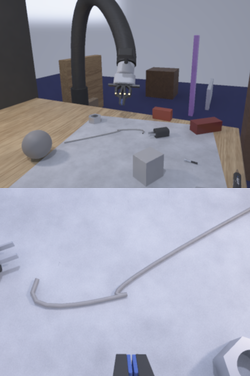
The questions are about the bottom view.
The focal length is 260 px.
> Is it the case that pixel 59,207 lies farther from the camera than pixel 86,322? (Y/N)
Y
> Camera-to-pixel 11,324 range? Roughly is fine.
around 208mm
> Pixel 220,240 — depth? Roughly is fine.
around 254mm
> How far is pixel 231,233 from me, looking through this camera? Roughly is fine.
around 258mm
